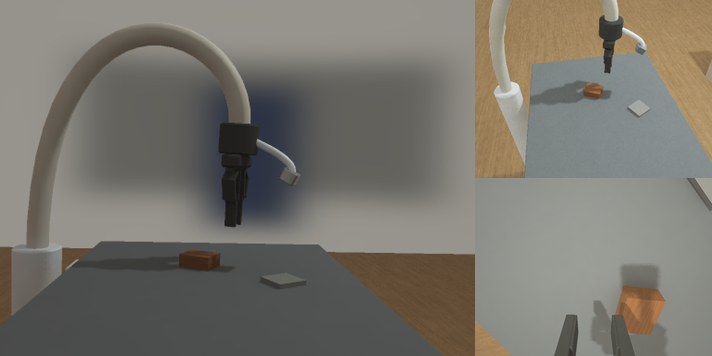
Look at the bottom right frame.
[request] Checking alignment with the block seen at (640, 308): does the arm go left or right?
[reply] right
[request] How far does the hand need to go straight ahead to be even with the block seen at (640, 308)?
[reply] 49 mm
